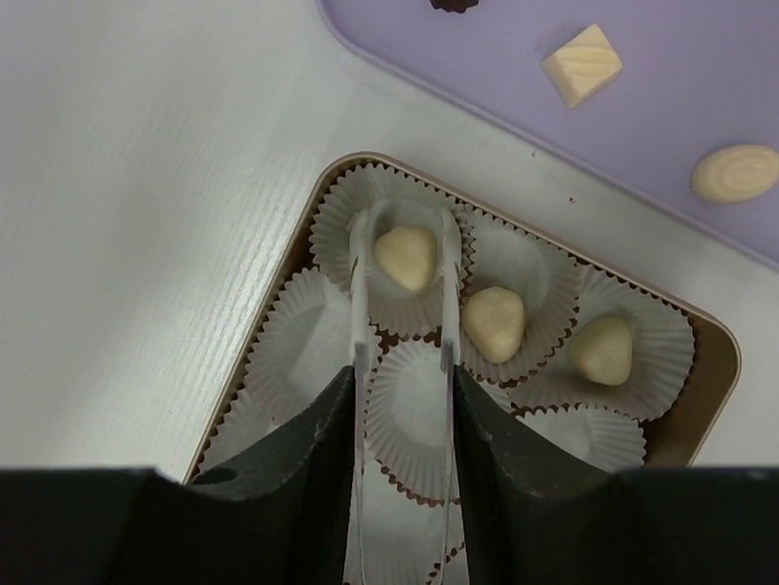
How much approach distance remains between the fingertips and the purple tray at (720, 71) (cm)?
16 centimeters
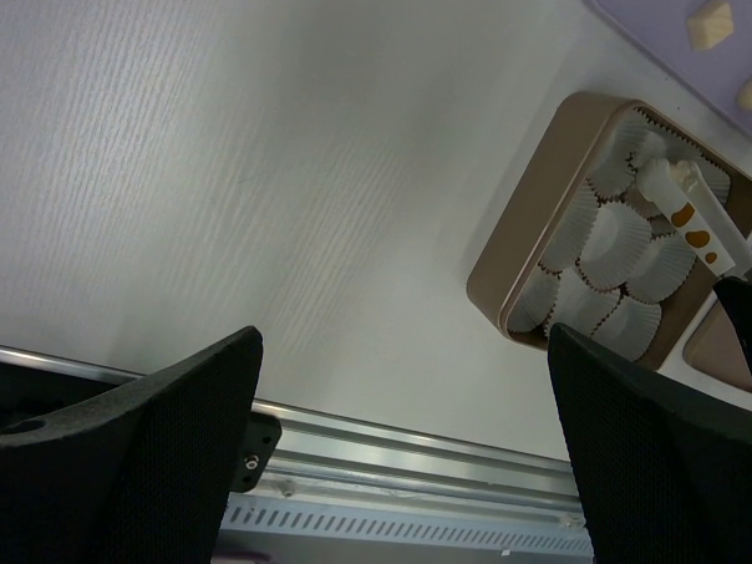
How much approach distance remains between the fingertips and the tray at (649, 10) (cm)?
28 centimeters
